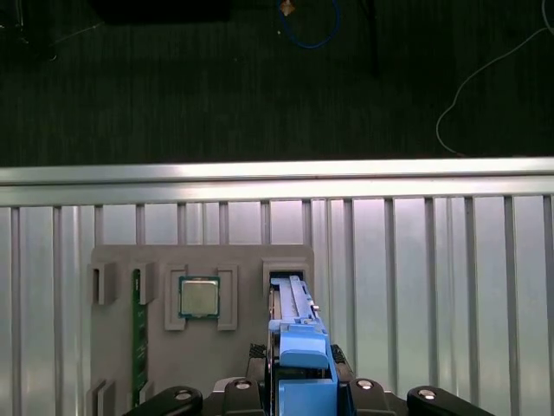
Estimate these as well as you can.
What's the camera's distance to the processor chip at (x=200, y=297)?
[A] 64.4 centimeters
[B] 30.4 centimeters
[B] 30.4 centimeters
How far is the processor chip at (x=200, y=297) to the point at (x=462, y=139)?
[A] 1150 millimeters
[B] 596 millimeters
[A] 1150 millimeters
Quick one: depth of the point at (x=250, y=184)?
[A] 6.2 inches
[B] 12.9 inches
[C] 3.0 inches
[B] 12.9 inches
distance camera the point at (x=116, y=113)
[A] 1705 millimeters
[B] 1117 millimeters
[B] 1117 millimeters
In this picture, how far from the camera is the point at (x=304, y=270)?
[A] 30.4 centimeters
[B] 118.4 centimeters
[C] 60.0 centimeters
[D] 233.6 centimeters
[A] 30.4 centimeters
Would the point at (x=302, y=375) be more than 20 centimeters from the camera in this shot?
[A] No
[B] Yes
[A] No
